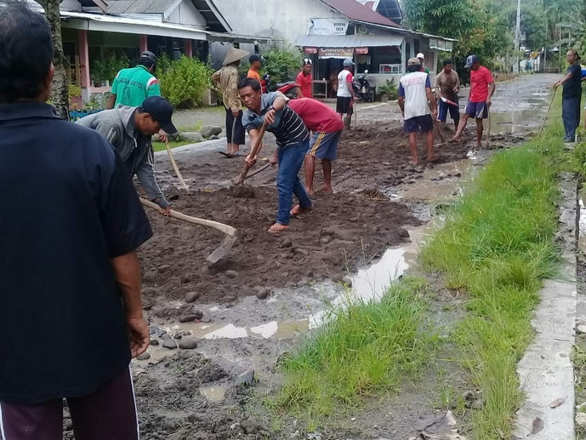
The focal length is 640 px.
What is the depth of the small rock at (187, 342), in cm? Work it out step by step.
Opposite edges: (177, 343), (197, 343)
Physical size ≈ 12.5 cm
Apparent size = 197 − 177 = 20 px
Distance from the camera = focal length × physical size / apparent size = 640 × 12.5 / 20 = 400.0 cm
